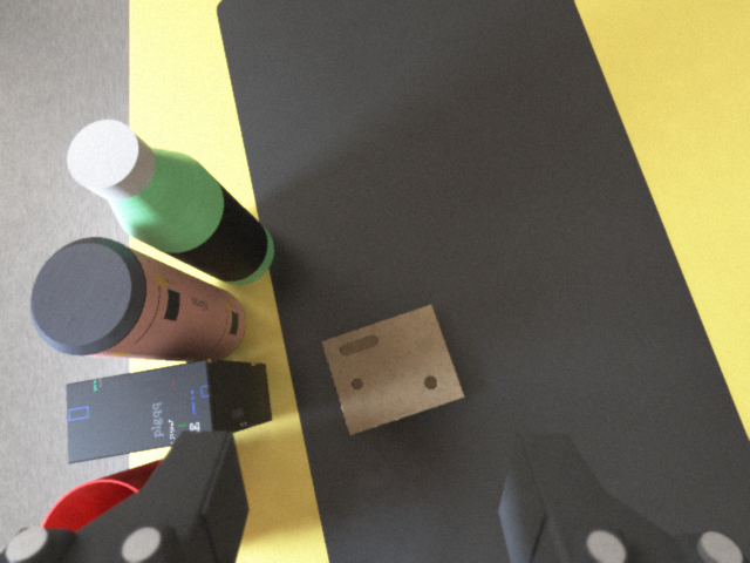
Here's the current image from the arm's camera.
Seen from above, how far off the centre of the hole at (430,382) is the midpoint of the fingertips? approx. 2.3 cm
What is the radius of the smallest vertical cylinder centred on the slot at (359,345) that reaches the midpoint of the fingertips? approx. 4.7 cm
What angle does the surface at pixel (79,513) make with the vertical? approx. 0°
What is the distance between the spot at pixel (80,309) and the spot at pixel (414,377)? approx. 19.1 cm
